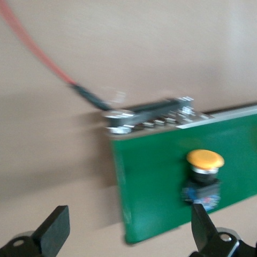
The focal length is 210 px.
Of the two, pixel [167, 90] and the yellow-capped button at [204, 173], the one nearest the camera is the yellow-capped button at [204, 173].
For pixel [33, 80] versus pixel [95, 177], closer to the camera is pixel [33, 80].
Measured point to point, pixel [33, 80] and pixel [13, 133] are 7 cm apart.
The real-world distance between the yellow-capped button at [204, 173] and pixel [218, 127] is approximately 6 cm.
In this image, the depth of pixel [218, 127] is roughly 26 cm.
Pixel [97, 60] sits 26 cm from the camera.
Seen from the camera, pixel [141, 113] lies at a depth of 23 cm.
